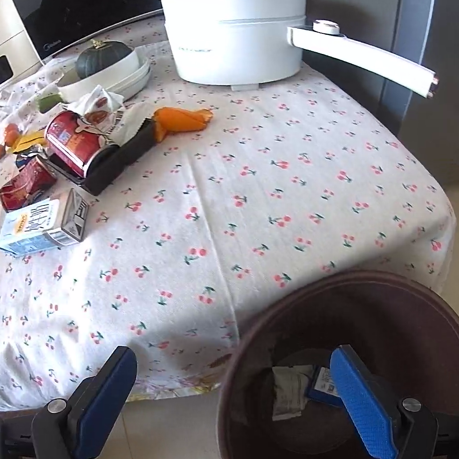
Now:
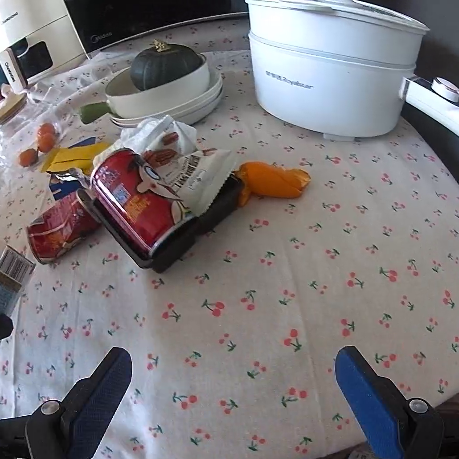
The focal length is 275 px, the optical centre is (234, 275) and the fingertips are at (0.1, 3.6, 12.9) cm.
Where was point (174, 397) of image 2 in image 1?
[100, 274]
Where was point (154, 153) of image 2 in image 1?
[91, 114]
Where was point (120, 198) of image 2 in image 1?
[63, 139]
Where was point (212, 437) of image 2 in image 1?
[129, 300]
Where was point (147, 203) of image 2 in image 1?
[82, 138]
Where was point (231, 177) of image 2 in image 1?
[146, 120]
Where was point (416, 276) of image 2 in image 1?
[308, 163]
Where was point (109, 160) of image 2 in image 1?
[56, 118]
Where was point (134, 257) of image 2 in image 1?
[74, 179]
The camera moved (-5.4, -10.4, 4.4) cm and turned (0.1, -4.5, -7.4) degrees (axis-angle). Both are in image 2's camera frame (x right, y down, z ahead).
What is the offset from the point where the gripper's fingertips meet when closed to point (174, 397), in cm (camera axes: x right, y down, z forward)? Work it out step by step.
In image 1: (100, 274)
Lens distortion: too large to triangulate
Estimated depth ≈ 18.5 cm
Right of the camera ≈ -4.4 cm
Down from the camera ≈ 9.0 cm
From the fingertips = (right, down, depth) - fingertips = (-4.4, 9.0, 18.5) - (0.1, 3.6, 12.9) = (-4.5, 5.4, 5.6) cm
If I closed now, would that point be between the fingertips? no
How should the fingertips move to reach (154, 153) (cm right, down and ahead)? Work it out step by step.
In image 1: (91, 114)
Lens distortion: too large to triangulate
Estimated depth ≈ 23.2 cm
Right of the camera ≈ -7.5 cm
Down from the camera ≈ -11.4 cm
From the fingertips = (right, down, depth) - fingertips = (-7.5, -11.4, 23.2) - (0.1, 3.6, 12.9) = (-7.6, -15.0, 10.3) cm
If I closed now, would that point be between the fingertips? no
